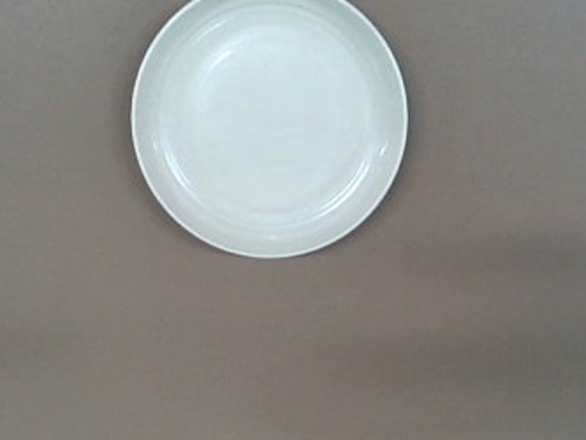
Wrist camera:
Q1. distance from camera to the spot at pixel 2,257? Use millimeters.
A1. 538 millimeters, roughly.

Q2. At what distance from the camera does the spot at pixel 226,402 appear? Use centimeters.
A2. That's 56.9 centimeters.

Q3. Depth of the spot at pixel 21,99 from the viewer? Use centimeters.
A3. Its depth is about 51.2 centimeters.

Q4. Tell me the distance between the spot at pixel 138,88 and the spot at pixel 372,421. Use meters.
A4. My estimate is 0.332 meters.

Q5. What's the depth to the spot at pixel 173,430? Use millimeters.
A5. That's 574 millimeters.

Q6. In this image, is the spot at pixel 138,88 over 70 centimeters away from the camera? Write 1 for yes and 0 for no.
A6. 0

